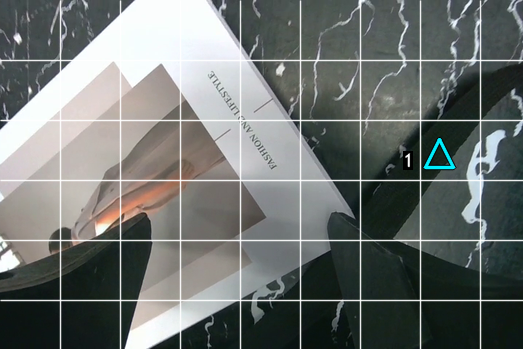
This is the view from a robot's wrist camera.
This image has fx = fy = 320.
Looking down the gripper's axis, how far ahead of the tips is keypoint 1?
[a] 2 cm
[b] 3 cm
b
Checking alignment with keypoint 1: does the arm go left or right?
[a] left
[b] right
b
